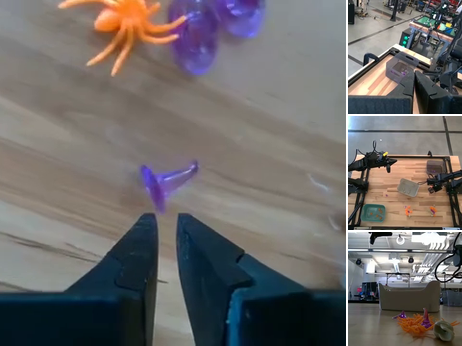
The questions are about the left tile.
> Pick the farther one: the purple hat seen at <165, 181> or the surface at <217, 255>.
the purple hat seen at <165, 181>
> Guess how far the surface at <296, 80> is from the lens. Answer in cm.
10.9 centimeters
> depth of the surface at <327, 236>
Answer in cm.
15.1 centimeters
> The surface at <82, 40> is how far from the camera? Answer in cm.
9.6 centimeters
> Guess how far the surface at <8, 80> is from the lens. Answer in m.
0.101 meters
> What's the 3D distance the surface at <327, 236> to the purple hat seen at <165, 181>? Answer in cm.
8.1 centimeters
